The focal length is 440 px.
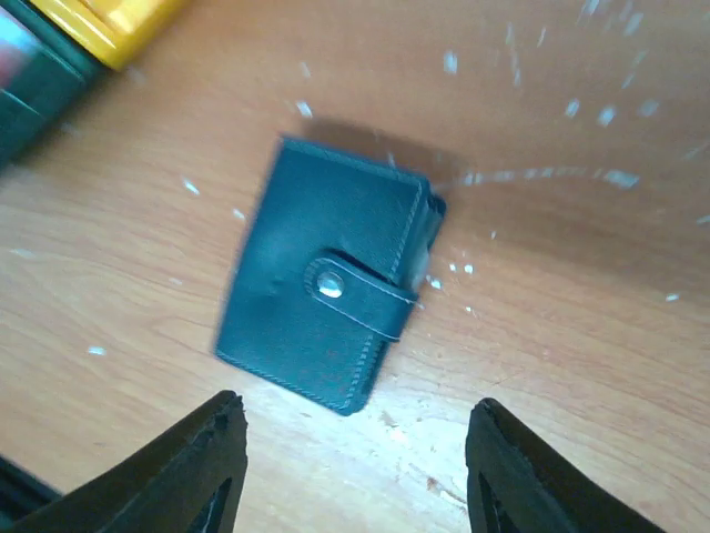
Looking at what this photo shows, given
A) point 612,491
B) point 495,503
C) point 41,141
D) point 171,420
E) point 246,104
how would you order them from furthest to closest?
point 41,141 → point 171,420 → point 246,104 → point 612,491 → point 495,503

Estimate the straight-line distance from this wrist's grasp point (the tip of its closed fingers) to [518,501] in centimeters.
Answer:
3.9

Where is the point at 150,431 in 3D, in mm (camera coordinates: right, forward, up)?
(-114, 241, -93)

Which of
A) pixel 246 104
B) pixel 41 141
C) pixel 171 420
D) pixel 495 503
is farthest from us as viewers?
pixel 41 141

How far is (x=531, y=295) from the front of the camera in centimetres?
17.4

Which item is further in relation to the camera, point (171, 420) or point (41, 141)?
point (41, 141)

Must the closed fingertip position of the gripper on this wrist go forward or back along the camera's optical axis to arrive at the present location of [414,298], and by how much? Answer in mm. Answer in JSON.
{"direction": "forward", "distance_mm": 82}

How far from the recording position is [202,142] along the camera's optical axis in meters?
0.221

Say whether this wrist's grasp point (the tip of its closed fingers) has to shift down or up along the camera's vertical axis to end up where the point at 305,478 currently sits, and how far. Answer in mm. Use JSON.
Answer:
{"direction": "down", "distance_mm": 72}

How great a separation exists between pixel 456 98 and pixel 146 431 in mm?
236

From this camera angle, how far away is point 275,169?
0.186 metres

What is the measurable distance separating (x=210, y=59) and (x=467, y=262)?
161 mm

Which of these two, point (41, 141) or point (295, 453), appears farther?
point (41, 141)

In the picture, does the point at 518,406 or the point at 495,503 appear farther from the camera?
the point at 518,406

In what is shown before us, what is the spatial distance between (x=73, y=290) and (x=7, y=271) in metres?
0.058

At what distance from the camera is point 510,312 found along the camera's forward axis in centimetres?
17.7

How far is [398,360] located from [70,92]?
0.670 ft

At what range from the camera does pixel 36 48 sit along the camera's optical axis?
191 mm

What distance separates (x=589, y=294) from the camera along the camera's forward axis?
0.168 meters

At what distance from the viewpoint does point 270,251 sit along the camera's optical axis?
18.8cm

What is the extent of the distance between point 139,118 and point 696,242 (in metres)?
0.262

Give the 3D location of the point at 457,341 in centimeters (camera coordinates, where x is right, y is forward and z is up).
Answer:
(4.4, 18.5, -3.3)

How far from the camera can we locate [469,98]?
17.8 cm

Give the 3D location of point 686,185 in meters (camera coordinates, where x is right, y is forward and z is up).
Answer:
(0.120, 0.156, 0.028)

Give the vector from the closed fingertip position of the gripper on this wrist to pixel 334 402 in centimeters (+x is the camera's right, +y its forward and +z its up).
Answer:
(-1.0, 8.7, -2.6)

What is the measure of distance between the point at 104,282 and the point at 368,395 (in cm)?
16.5

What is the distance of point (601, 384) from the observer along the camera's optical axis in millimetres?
168
